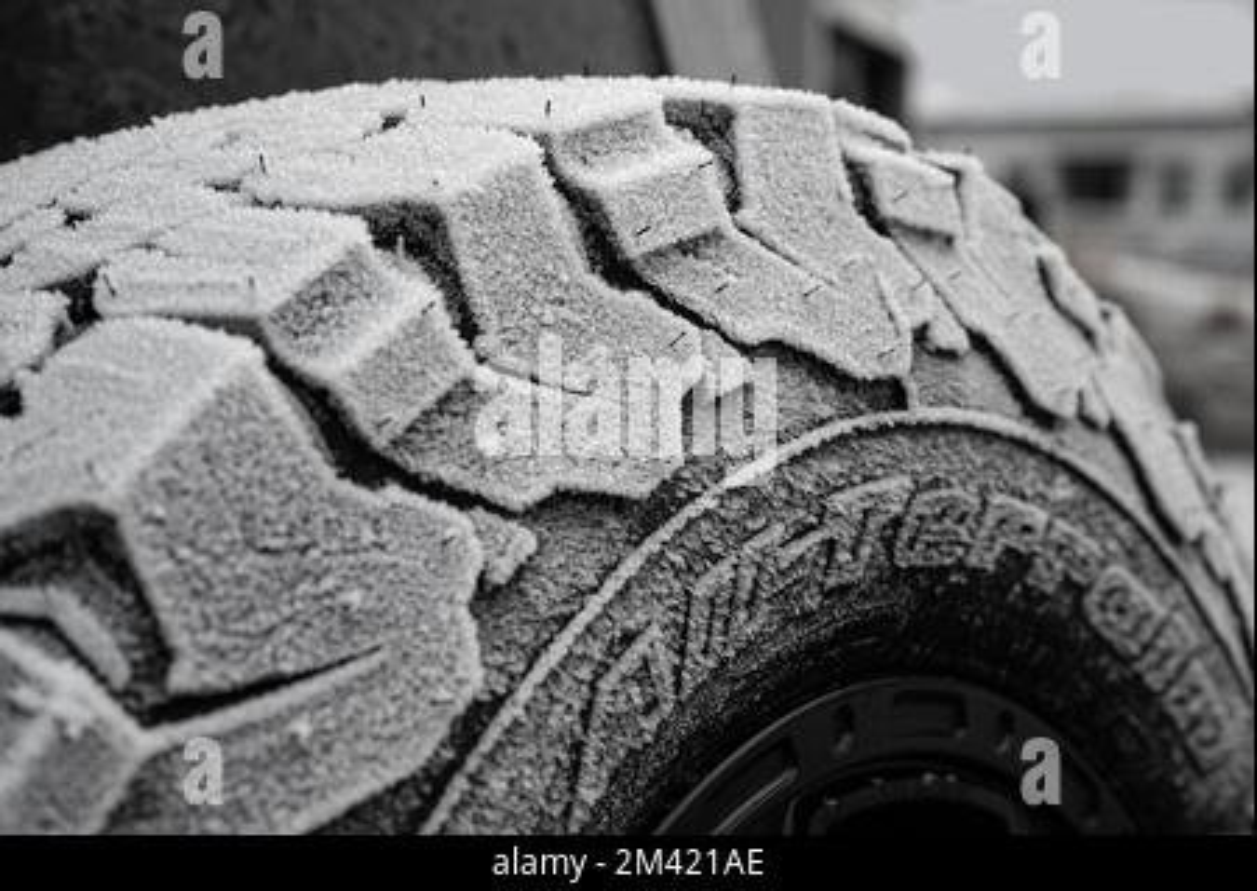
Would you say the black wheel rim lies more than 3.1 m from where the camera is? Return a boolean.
false
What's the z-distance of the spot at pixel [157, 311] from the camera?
1.40 m
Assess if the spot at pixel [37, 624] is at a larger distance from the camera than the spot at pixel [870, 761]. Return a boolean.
false
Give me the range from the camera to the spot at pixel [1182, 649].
1.95 m
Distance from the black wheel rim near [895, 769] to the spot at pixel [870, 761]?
0.03 m
